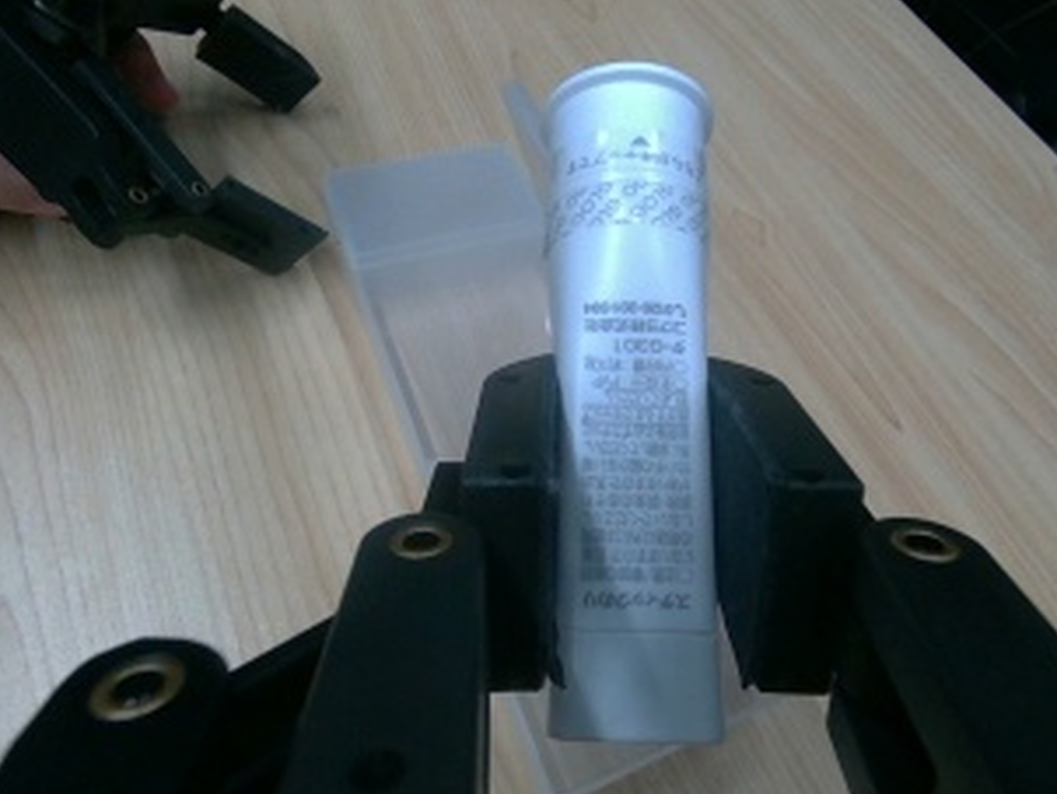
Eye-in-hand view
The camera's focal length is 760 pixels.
- the white printed plastic tube located at (628, 110) physical width (centimeters): 1.8
- the white printed plastic tube located at (628, 110) long side (centimeters): 9.1
- the white printed plastic tube located at (628, 110) camera range (centimeters): 11.0
